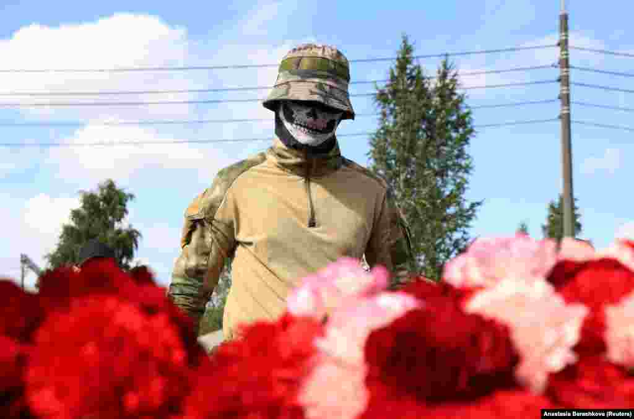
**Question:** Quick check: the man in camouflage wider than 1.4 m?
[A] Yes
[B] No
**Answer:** B

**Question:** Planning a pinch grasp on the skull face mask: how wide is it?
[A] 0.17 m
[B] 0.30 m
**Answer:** A

